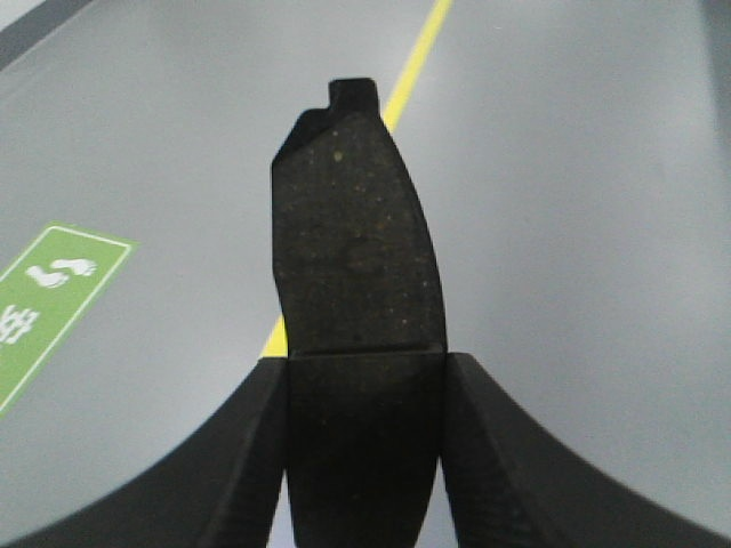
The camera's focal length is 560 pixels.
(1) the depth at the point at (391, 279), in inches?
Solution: The point at (391, 279) sits about 4.7 in away.
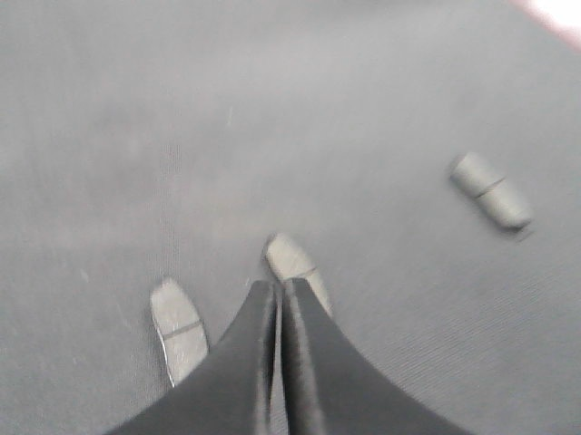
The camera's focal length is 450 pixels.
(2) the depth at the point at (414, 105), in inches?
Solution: The point at (414, 105) sits about 24.2 in away.
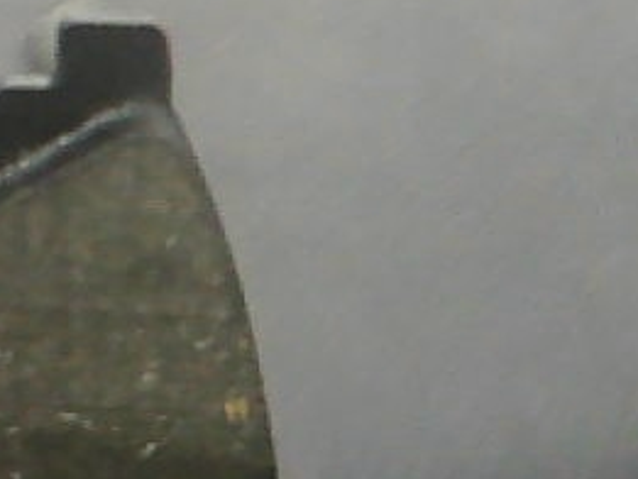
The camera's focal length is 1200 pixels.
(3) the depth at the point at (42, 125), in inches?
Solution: The point at (42, 125) sits about 4.8 in away.
